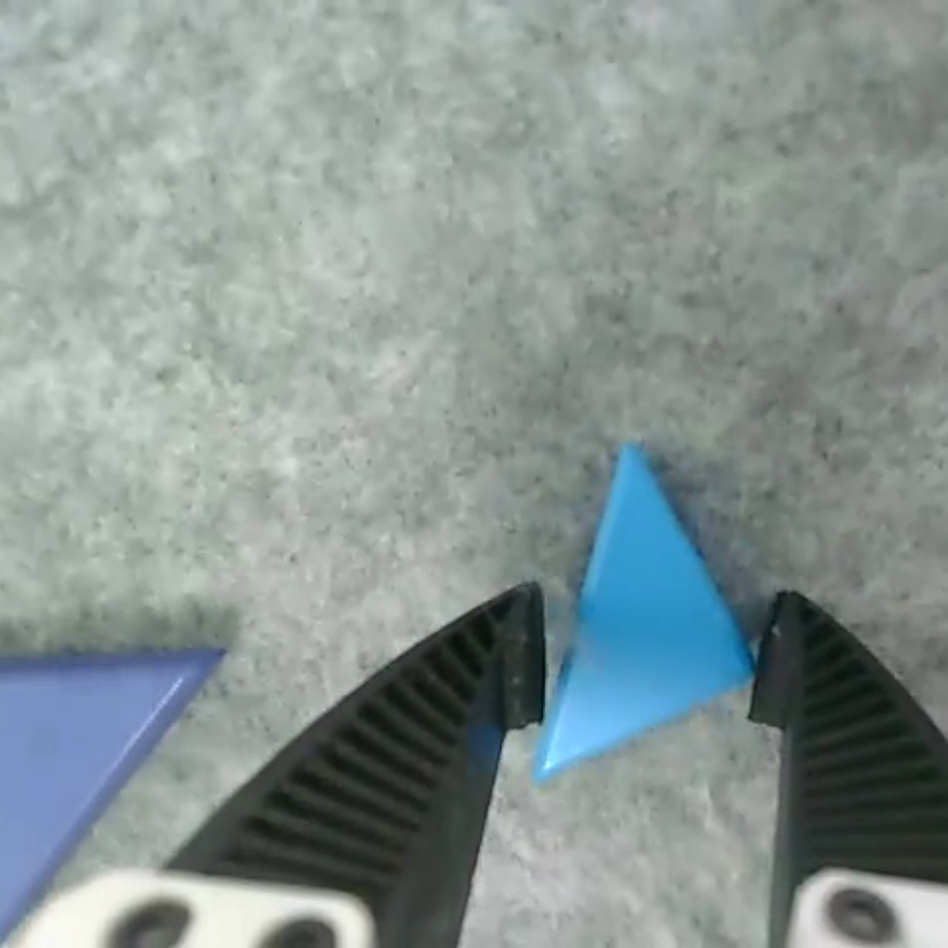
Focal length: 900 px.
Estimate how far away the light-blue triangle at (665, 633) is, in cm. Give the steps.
Real span ≈ 2.3 cm
Endpoints: (579, 611), (752, 657)
Span in pixels = √((752 − 579)² + (657 − 611)²) = 179 px
Depth = focal length × real span / span in pixels = 900 × 2.3 / 179 = 11.6 cm
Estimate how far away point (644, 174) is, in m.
0.115
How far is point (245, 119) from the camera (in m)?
0.120
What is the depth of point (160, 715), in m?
0.126
